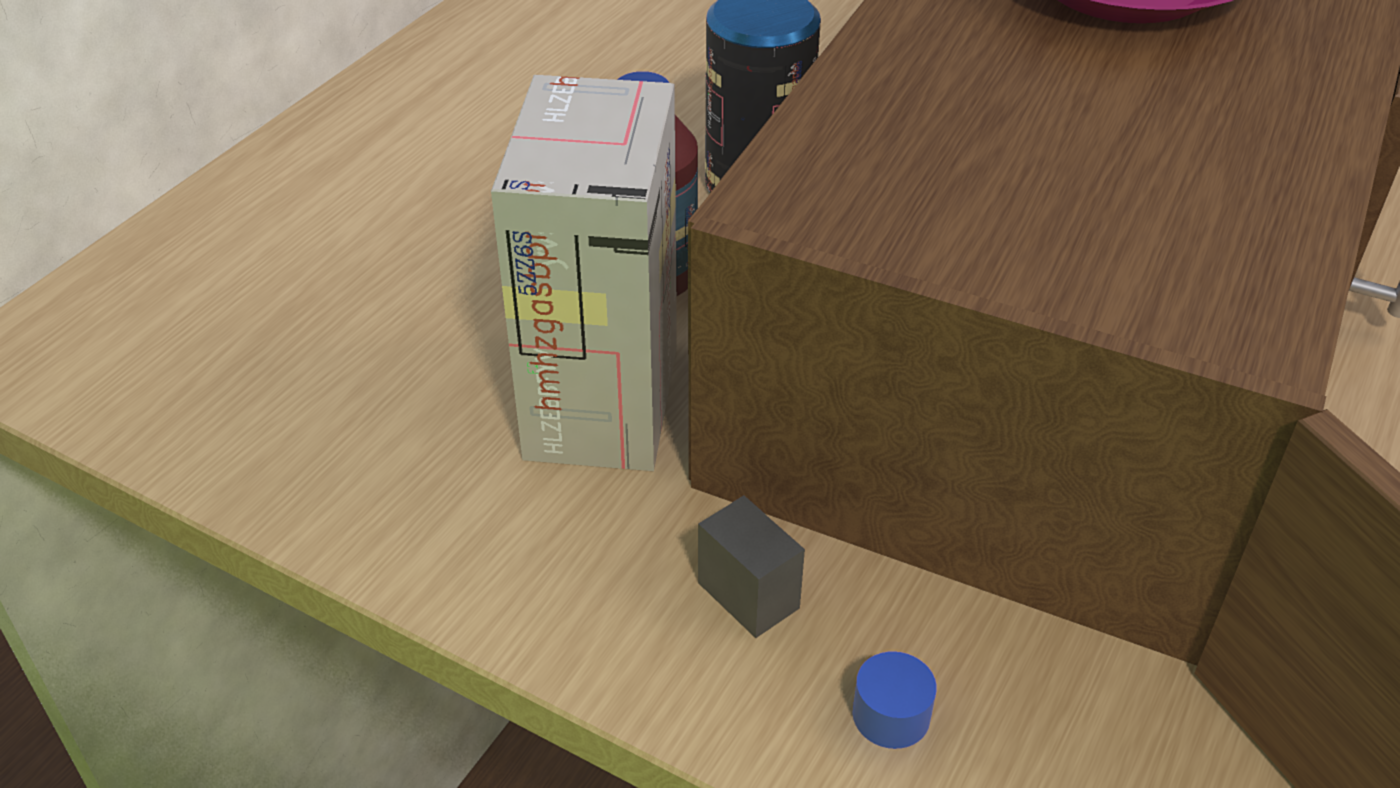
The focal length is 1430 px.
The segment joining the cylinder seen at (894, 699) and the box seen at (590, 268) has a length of 0.229 m.
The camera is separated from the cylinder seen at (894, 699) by 0.602 m.
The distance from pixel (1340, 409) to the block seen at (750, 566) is 0.352 m.
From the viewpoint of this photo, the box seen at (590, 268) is 0.640 m away.
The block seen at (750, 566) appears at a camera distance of 0.629 m.
